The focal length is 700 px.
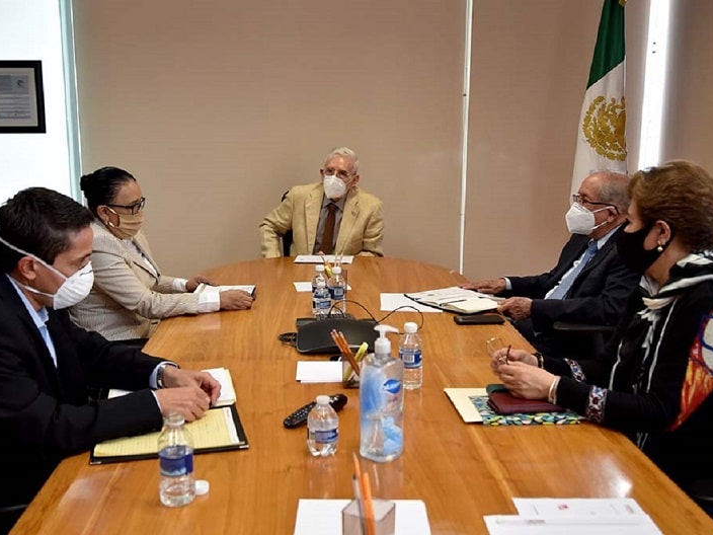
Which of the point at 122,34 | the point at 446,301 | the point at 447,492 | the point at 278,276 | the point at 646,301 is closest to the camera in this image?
the point at 447,492

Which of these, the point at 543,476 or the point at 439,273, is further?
the point at 439,273

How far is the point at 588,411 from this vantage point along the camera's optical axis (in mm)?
1537

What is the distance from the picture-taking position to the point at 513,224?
15.2 ft

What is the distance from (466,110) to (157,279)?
241 centimetres

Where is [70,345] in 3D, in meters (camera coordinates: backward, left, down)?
(-1.76, 0.72, 0.19)

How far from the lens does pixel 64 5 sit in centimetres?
425

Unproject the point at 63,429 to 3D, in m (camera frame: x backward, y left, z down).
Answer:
(-1.37, 0.57, 0.31)

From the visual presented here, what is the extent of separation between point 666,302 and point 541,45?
319 cm

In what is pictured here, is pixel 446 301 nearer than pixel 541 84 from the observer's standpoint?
Yes

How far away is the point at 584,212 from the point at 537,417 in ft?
4.66

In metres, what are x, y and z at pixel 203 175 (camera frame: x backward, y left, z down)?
(-4.50, 0.98, -0.59)

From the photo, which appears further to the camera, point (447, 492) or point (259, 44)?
point (259, 44)

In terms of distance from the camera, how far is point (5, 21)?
4.26 meters

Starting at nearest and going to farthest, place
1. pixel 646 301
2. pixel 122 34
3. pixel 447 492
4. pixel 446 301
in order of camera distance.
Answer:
pixel 447 492
pixel 646 301
pixel 446 301
pixel 122 34

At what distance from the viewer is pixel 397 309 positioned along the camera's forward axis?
8.52 ft

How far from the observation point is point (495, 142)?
4530 millimetres

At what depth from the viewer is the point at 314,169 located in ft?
14.8

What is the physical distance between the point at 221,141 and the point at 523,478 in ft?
11.7

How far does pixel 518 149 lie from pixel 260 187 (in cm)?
168

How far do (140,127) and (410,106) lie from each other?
1713 mm

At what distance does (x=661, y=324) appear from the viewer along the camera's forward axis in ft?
5.37

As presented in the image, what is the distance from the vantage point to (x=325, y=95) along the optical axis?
4444 millimetres
